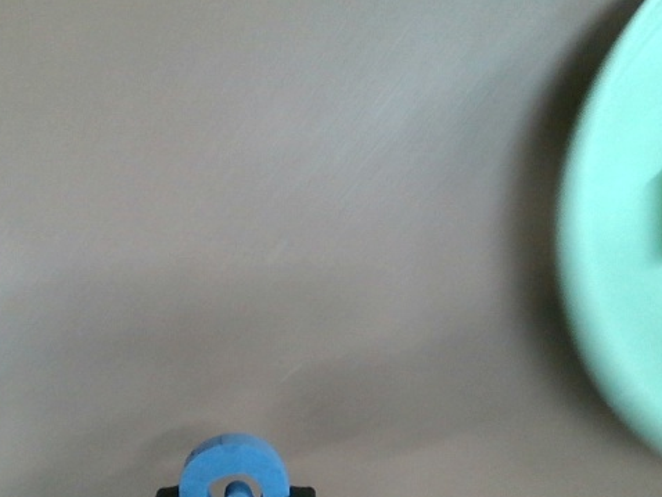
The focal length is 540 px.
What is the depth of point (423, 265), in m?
0.20
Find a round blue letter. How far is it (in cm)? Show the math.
Pixel: (231, 490)
Edges: (179, 491), (288, 491)
Size in the image = 288 − 179 = 109 px
Physical size ≈ 3.0 cm
Distance from the camera = focal length × physical size / size in the image = 540 × 3.0 / 109 = 14.9 cm
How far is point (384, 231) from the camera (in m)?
0.19
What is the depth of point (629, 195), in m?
0.19
